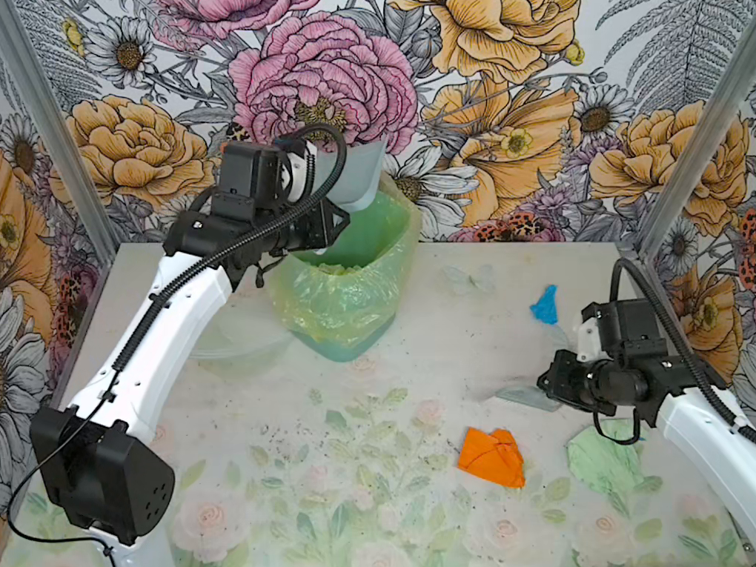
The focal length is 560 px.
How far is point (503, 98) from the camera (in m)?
1.01
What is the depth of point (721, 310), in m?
1.05
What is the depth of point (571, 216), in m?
1.22
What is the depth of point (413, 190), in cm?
116.0
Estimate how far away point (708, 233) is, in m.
1.08
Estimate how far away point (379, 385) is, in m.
1.01
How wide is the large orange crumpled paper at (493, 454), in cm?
10.4
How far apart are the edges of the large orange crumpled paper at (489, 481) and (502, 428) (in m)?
0.09
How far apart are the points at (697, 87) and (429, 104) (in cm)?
47.5
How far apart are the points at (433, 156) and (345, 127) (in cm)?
18.2
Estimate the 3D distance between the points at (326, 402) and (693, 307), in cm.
75.8
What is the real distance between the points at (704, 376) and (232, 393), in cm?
73.5
